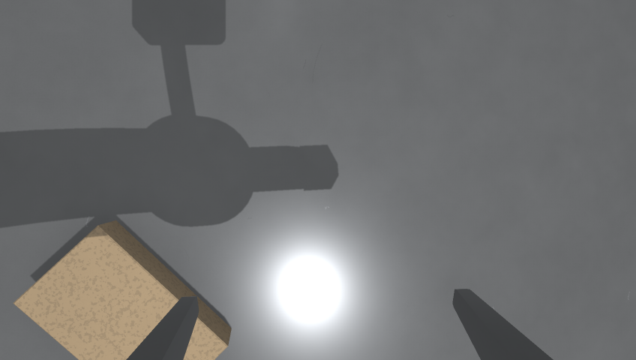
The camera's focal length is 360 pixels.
(1) From the camera, how far is the box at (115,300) (metres)? Round it. Digits only.
Solution: 0.23
(2) I want to know the distance between the gripper fingertips and the point at (87,196). (in metres) Round it. Digits only.
Solution: 0.21
(3) How far are the tips of the gripper jaws from the point at (253,348) (metres)? Round it. Digits only.
Solution: 0.17
(4) Is the box higher or lower than the gripper's aim point in the wrist camera, and by what distance (metres)? Round it. Digits only. Positive means down.
Solution: 0.06
